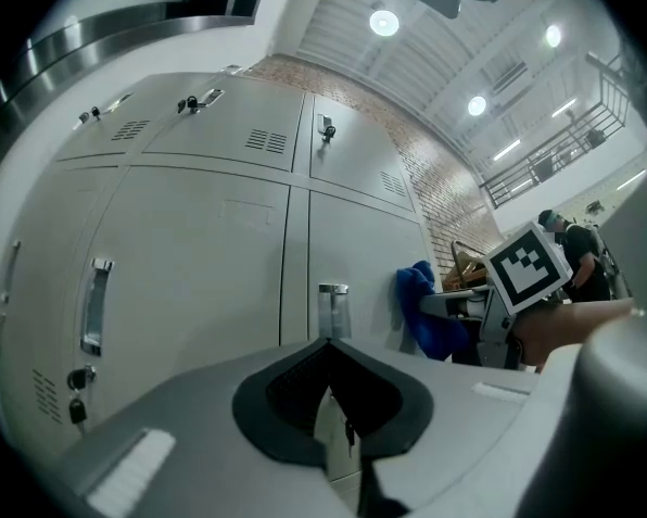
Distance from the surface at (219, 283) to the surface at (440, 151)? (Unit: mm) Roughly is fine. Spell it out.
Four thousand three hundred sixty-eight millimetres.

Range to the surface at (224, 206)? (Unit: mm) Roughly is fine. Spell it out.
One hundred eighty-five millimetres.

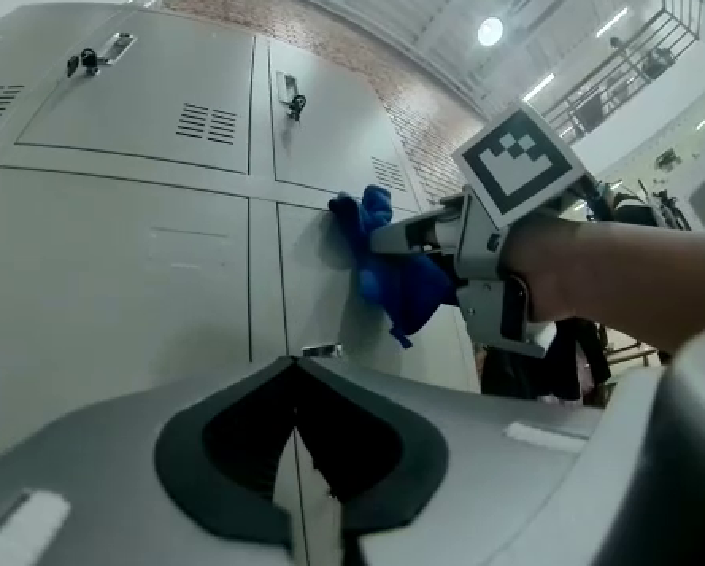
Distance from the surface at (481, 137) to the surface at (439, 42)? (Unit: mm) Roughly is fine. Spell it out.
Five thousand sixty-four millimetres.

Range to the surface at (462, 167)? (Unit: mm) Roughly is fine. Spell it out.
One hundred fifty-one millimetres.

